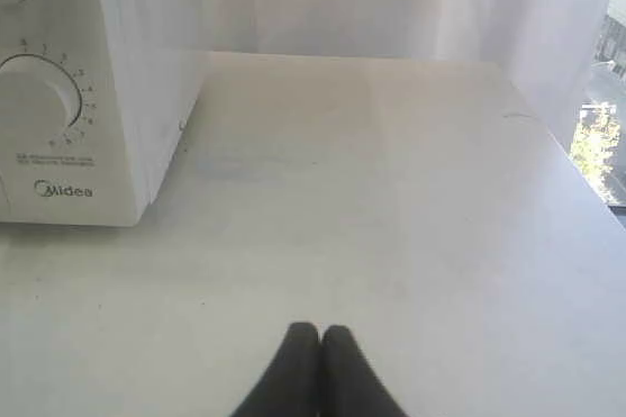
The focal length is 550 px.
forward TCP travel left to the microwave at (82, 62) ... 216 mm
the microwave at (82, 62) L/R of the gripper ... Left
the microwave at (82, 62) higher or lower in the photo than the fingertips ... Higher
